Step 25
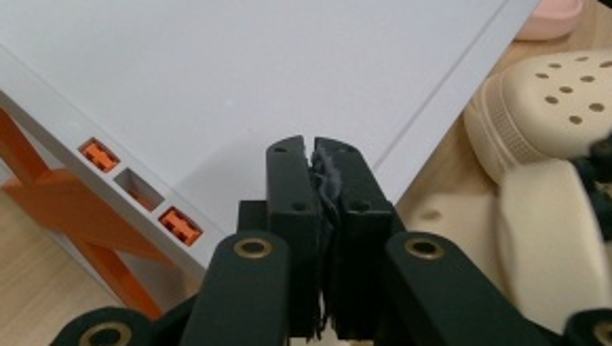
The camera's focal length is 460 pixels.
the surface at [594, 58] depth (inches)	13.6
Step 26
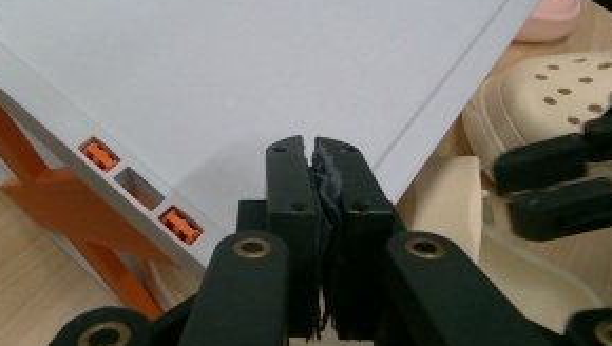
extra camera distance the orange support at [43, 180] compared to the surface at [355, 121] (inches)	0.9
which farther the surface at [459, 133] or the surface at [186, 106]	surface at [459, 133]
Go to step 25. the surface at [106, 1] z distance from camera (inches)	5.1
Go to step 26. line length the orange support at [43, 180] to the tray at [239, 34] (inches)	3.4
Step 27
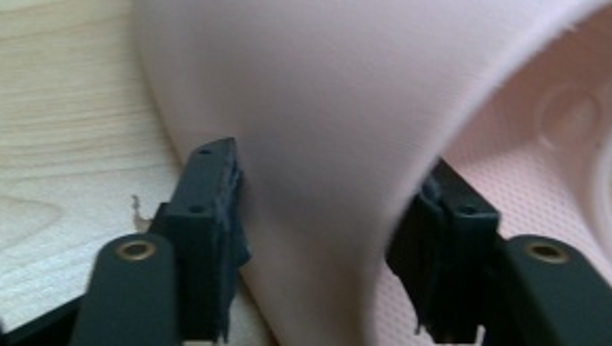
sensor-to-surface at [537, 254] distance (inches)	2.9
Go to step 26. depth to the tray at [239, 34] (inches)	5.3
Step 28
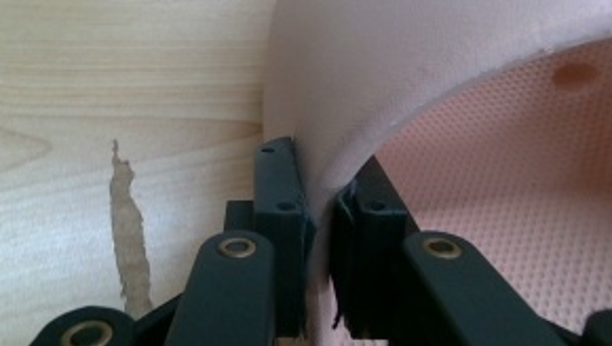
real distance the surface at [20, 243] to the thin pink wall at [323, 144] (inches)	3.7
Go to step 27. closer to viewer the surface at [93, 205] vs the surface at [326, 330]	surface at [326, 330]
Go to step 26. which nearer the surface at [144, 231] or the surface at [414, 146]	surface at [144, 231]
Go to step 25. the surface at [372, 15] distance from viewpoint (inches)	6.0
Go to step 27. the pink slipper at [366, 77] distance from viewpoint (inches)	3.0
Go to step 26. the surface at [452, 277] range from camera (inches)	2.6
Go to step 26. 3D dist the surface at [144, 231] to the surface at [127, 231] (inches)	1.3
